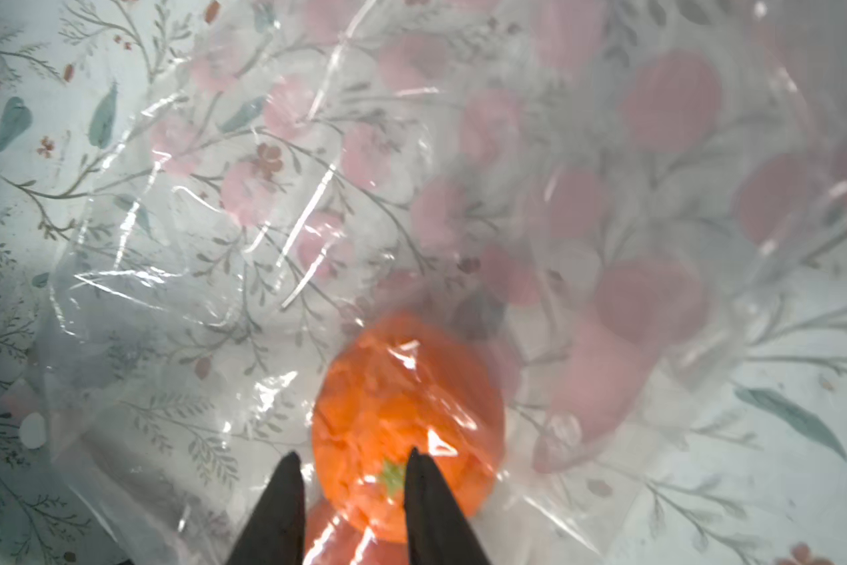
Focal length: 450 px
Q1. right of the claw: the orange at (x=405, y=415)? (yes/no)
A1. yes

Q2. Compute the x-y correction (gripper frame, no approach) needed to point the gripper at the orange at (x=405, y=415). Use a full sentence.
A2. Aligning the claw with the orange at (x=405, y=415) in the gripper frame takes 13 millimeters to the right and 25 millimeters down.

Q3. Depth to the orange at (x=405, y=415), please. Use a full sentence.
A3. By my estimate, the orange at (x=405, y=415) is 141 millimeters from the camera.

